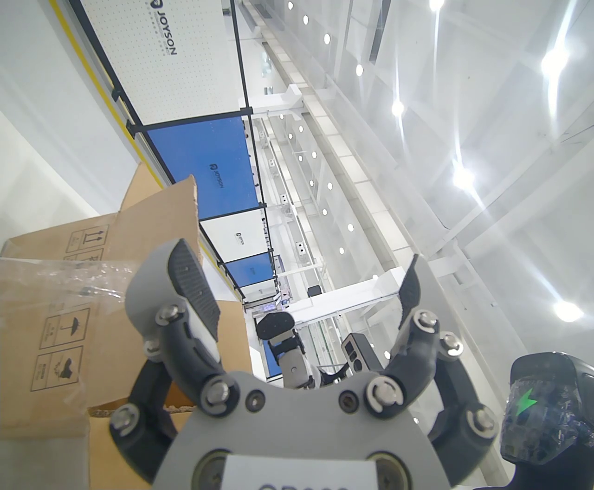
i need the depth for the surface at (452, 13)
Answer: Roughly 3.7 m
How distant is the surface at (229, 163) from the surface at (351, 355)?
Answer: Roughly 2.8 m
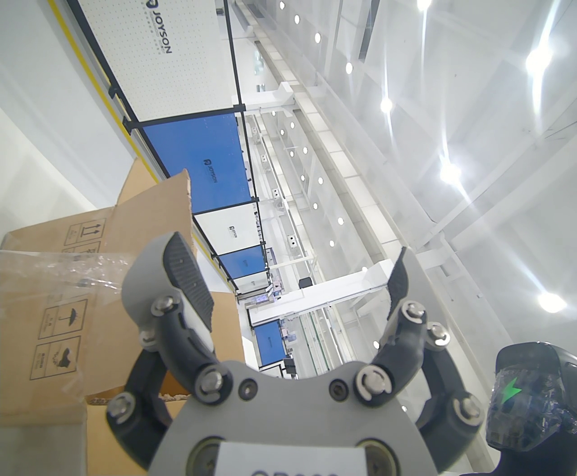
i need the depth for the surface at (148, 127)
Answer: Roughly 2.1 m
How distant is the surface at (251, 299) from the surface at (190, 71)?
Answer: Roughly 5.9 m
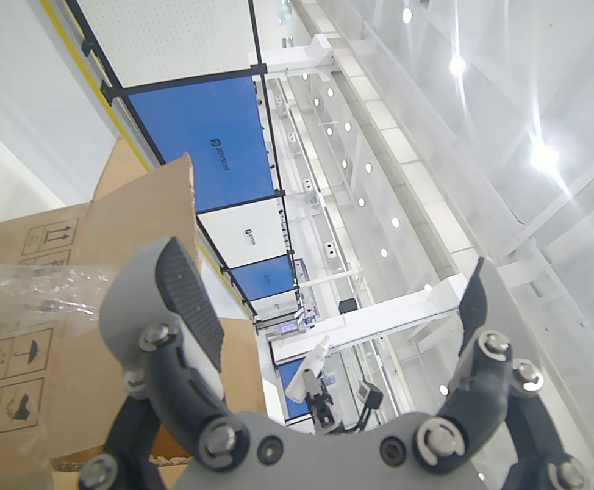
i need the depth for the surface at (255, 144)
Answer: Roughly 2.9 m
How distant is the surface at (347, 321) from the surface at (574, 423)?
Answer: Roughly 4.4 m
